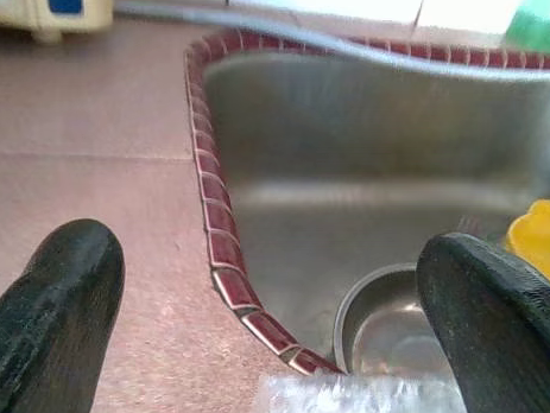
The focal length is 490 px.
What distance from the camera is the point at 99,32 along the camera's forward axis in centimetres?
33.7

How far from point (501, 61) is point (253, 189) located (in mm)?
259

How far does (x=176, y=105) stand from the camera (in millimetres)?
277

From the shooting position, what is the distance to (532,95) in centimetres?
46.2

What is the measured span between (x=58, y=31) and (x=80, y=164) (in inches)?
5.25

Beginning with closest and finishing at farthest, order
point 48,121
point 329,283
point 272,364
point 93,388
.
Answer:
point 93,388 < point 272,364 < point 48,121 < point 329,283

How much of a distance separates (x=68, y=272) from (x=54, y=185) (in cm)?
13.8

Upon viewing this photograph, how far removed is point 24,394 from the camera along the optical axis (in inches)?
2.22

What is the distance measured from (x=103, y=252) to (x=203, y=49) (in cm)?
29.4

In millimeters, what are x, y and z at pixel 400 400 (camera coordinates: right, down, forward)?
(28, 44, 106)

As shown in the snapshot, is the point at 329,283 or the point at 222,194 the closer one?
the point at 222,194

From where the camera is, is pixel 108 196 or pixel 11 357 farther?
pixel 108 196

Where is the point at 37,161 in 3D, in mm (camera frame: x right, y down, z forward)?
(-108, -20, 210)

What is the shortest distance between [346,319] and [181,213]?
17.3 cm

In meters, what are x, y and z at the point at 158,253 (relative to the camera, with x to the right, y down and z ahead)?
(-0.045, 0.018, 0.180)

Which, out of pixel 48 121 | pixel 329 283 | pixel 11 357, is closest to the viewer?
pixel 11 357

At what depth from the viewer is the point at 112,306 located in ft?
0.303

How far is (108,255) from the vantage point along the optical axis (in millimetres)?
91

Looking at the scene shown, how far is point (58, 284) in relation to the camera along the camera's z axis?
0.239 ft

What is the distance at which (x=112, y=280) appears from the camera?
9.2 centimetres

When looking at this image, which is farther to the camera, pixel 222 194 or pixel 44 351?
pixel 222 194

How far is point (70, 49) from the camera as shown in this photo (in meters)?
0.309

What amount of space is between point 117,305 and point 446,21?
0.507m
